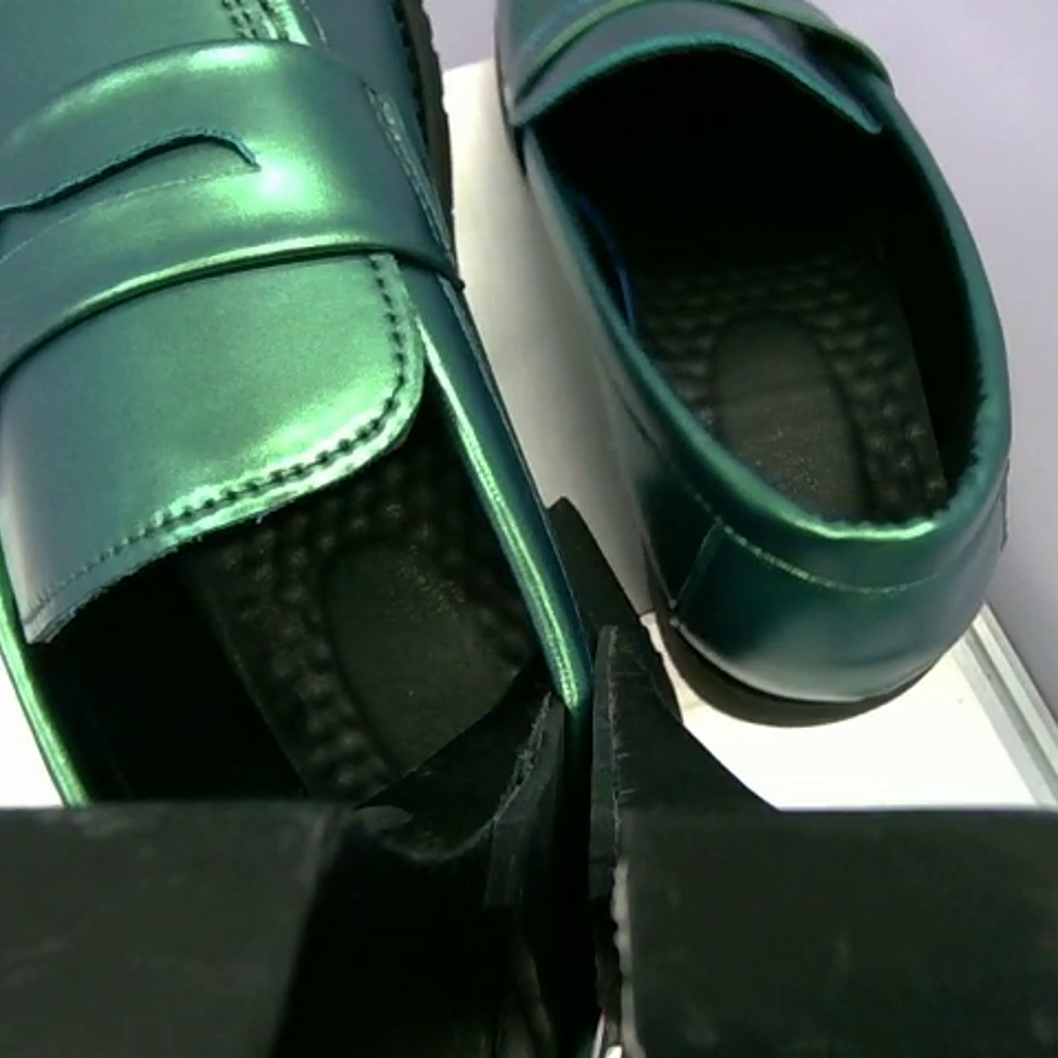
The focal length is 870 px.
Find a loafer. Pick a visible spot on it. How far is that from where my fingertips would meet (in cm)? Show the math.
Where the fingertips would meet: at (588, 648), depth ≈ 14.9 cm
Loafer: at (754, 221), depth ≈ 20.9 cm
Ahead = object depth - fingertip depth = 20.9 - 14.9 = 6.0 cm
Right of the fingertips ≈ 3.8 cm
Down from the fingertips ≈ -9.5 cm
Straight-line distance = sqrt(ahead^2 + right^2 + down^2) = sqrt(6.0^2 + 3.8^2 + (-9.5)^2) = 11.9 cm
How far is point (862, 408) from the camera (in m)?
0.20
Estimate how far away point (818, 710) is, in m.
0.19
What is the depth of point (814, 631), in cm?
14.6
